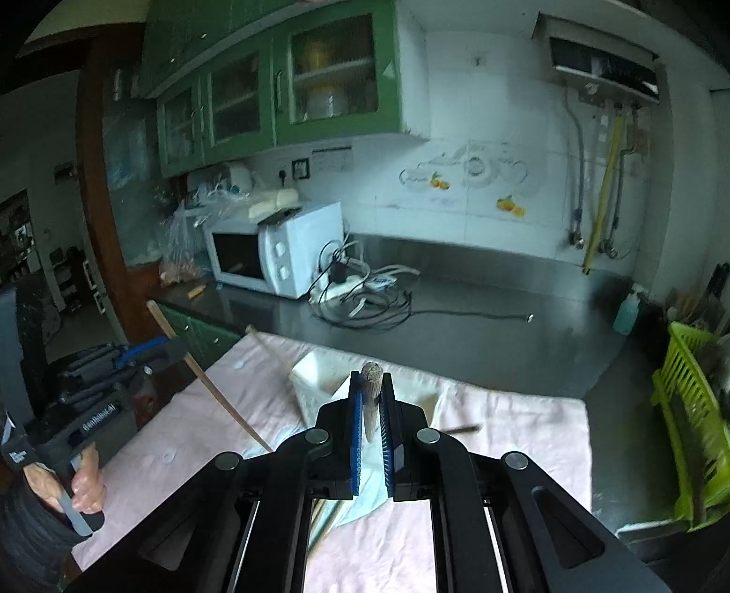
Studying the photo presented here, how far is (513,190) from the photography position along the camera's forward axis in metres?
0.797

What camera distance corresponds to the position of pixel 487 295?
876 mm

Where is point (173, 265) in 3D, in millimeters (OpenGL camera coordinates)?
(-829, 143, -1050)

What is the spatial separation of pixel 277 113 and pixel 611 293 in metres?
1.215

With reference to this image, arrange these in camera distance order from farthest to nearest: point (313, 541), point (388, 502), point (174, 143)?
point (174, 143), point (388, 502), point (313, 541)

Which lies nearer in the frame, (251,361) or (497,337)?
(251,361)

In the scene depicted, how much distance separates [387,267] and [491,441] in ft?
2.430

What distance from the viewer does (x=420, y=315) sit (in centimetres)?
78.8

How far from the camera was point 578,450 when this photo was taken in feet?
1.106

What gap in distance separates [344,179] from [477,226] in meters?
0.514

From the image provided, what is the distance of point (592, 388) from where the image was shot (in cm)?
47.3

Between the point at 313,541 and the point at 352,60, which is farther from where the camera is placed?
the point at 352,60

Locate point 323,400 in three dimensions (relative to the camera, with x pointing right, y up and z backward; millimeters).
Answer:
(-52, -131, -345)

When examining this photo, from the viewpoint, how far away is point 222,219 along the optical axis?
88.9cm

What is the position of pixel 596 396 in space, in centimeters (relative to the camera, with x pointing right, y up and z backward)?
(50.7, -21.2, -44.9)

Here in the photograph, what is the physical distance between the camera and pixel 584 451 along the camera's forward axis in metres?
0.330

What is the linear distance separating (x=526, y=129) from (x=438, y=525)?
3.234 ft

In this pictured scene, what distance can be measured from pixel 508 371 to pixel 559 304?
43.2 centimetres

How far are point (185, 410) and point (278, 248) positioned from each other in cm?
51.5

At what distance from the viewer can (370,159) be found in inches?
37.30

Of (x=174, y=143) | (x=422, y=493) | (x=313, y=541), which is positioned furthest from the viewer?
(x=174, y=143)

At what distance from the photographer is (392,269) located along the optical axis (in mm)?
1037
